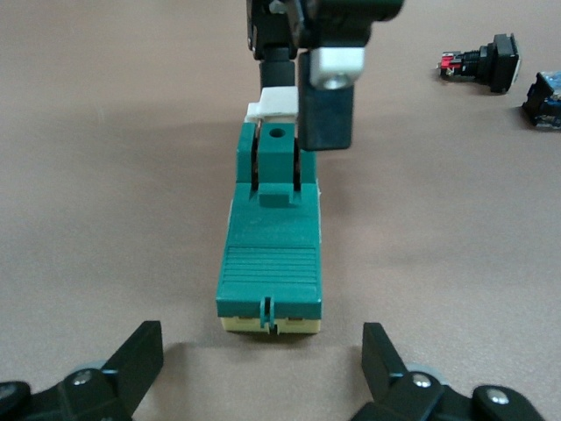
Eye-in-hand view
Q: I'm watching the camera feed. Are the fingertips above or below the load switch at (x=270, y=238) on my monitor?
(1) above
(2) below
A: (2) below
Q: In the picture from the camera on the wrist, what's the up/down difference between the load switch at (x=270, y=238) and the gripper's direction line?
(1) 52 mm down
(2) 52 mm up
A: (2) 52 mm up
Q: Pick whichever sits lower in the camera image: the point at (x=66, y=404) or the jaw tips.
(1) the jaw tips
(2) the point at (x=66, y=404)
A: (2) the point at (x=66, y=404)
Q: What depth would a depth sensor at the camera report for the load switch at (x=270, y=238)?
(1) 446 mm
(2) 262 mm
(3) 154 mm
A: (3) 154 mm
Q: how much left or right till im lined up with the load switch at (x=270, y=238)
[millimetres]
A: 5 mm to the right
